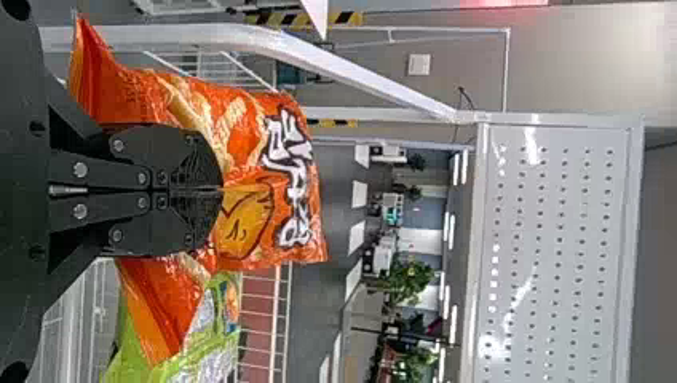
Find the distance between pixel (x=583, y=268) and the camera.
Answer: 42.7 cm
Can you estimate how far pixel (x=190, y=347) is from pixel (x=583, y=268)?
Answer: 46.9 cm
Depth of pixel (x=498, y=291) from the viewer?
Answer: 44.6 cm
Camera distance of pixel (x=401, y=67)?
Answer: 208.7 cm
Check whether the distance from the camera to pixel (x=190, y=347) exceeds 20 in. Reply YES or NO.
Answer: NO
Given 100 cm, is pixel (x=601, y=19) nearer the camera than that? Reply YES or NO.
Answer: NO
